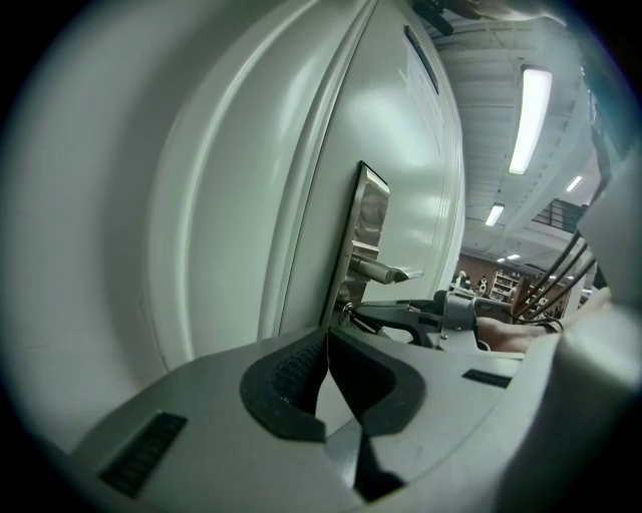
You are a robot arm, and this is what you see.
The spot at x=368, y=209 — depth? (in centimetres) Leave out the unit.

18.7

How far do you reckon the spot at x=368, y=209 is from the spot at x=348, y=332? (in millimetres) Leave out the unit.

149

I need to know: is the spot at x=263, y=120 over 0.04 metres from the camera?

yes

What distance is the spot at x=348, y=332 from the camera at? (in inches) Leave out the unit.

3.7

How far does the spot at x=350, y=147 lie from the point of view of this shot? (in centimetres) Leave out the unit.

15.8

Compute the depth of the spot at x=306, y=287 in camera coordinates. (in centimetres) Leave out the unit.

16.8

